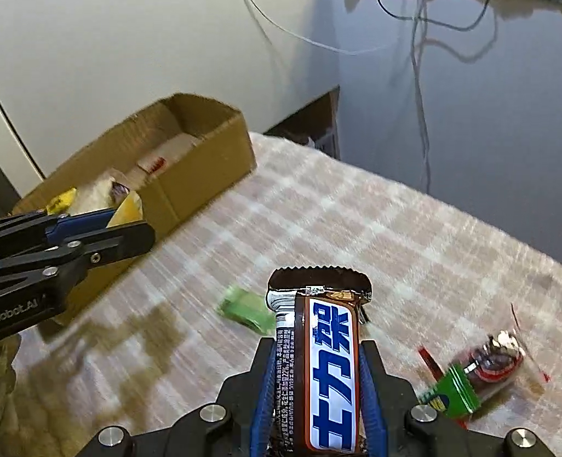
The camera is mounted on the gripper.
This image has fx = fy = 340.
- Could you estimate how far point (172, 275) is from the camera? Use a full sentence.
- The depth of point (172, 275) is 26.0 centimeters.
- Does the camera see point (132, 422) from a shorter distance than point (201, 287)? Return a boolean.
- true
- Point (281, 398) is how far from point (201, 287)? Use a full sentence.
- Measured in 3D, the distance from point (201, 287) to point (281, 398) is 16.4 centimeters.
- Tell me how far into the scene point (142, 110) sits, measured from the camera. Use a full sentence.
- Relative to the camera, point (142, 110) sits at a depth of 37.8 centimeters.
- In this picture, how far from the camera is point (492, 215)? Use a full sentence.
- Measured from the camera, point (492, 215) is 61.8 centimeters away.
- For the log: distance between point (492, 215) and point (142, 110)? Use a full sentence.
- Taking depth into account, point (492, 215) and point (142, 110) are 67.3 centimeters apart.
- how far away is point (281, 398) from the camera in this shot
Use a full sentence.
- By my estimate, point (281, 398) is 9.4 centimeters from the camera.
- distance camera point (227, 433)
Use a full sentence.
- The camera is separated from point (227, 433) by 6.9 centimeters.
